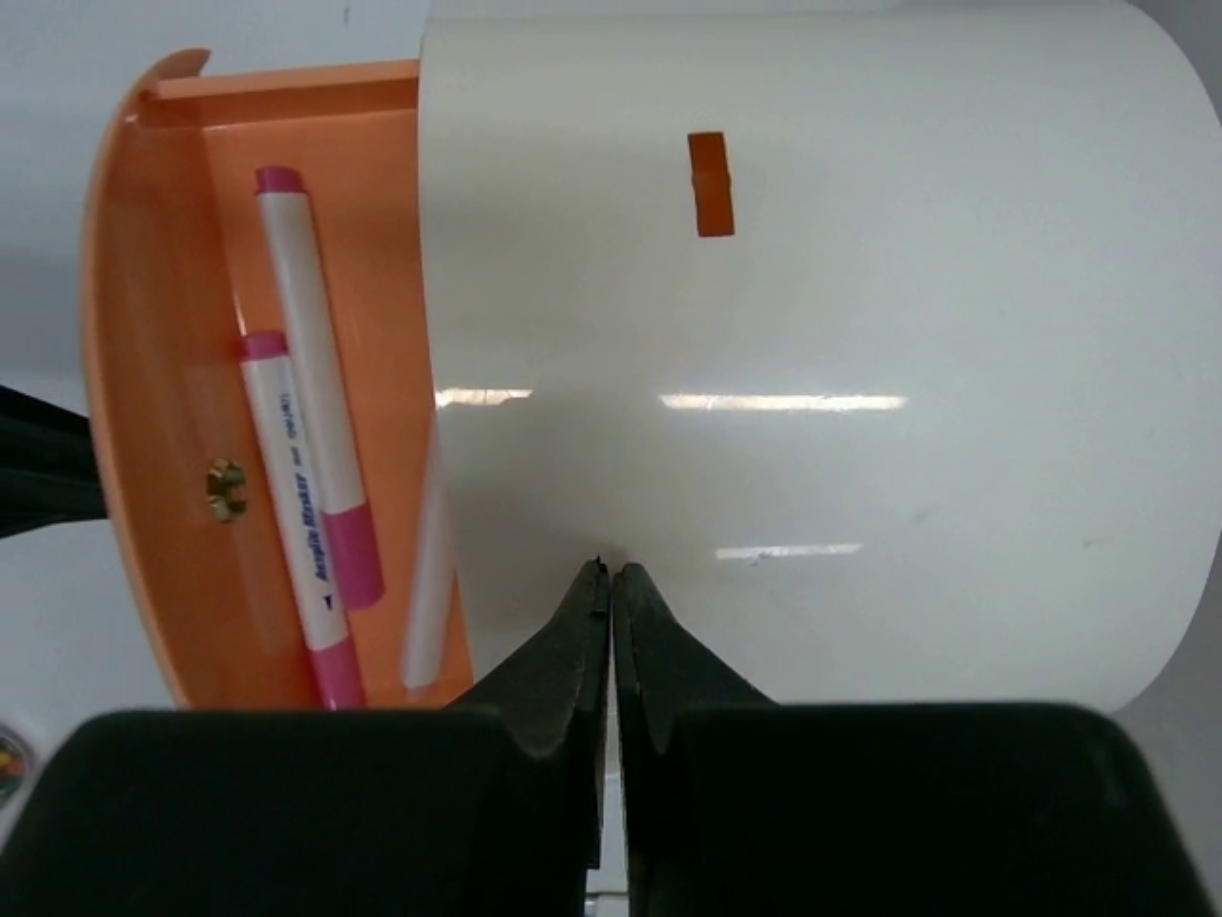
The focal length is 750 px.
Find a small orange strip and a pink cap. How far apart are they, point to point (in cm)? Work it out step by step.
Small orange strip: pixel (711, 170), depth ~ 14.3 cm
Pink cap: pixel (350, 530), depth ~ 19.2 cm
Difference across the image ~ 11.3 cm
Depth difference = 19.2 - 14.3 = 4.9 cm
Straight-line distance = sqrt(difference across the image**2 + depth difference**2) = sqrt(11.3**2 + 4.9**2) = 12.3 cm
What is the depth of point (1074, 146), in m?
0.144
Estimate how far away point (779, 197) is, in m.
0.142
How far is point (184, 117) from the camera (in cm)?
17.2
